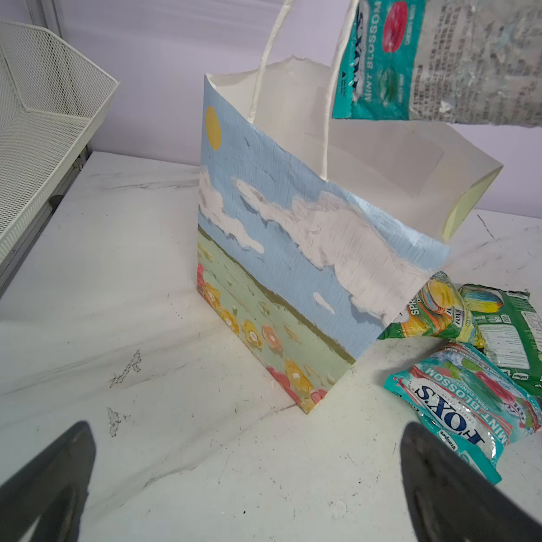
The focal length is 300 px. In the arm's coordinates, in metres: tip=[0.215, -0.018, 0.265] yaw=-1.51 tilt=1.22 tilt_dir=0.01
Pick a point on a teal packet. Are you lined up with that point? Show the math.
Teal packet: at (467, 412)
Spot straight below the gripper: (204, 529)
Offset right in the image: about 0.276 m
Offset up in the image: about 0.090 m
Image right, in the arm's axes = (cos(yaw), sin(yaw)) = (cos(-1.51), sin(-1.51)) = (0.061, -0.998)
Image up, in the arm's axes = (-sin(yaw), cos(yaw)) = (0.998, 0.061)
Move = offset right * image right + offset up * image up = 0.276 * (0.061, -0.998) + 0.090 * (0.998, 0.061) = (0.107, -0.270) m
New position = tip + move = (0.215, -0.018) + (0.107, -0.270) = (0.322, -0.288) m
Distance to move = sqrt(0.107^2 + (-0.270)^2) = 0.290 m
Lined up (within 0.02 m)? 0.290 >= 0.02, so no
